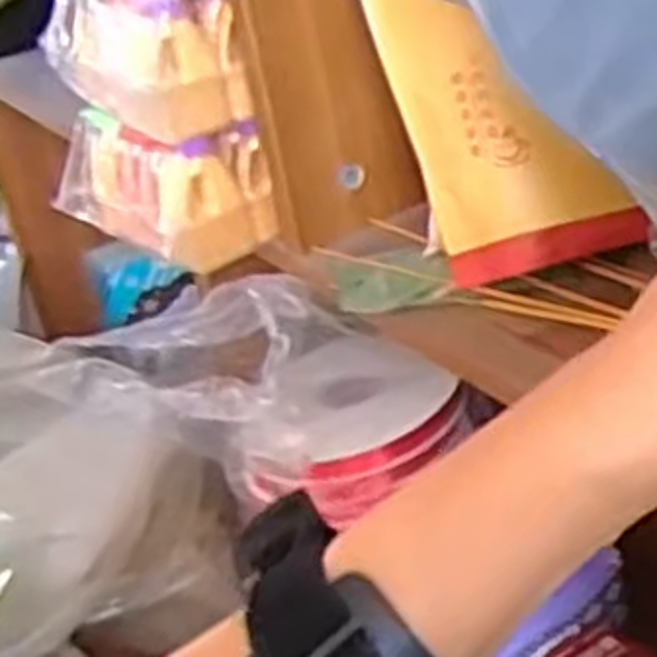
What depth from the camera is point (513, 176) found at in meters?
0.577

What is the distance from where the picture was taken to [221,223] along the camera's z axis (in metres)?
0.689

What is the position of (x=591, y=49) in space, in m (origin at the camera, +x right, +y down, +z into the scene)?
(0.095, -0.101, 0.440)

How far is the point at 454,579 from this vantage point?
10.36 inches

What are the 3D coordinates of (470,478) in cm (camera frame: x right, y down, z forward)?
(3.1, 3.2, 26.6)

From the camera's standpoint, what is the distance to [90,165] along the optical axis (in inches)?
29.19

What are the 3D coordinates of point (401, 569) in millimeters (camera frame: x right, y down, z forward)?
(16, 51, 266)

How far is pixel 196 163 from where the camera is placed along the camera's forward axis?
67.0cm

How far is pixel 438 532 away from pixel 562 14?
0.241 meters

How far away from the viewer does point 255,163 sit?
2.270 feet

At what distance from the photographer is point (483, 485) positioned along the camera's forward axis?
0.871 feet

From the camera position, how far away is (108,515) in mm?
832

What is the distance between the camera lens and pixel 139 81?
643 mm

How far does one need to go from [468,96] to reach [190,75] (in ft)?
0.507

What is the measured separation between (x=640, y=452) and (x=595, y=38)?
22.6 centimetres
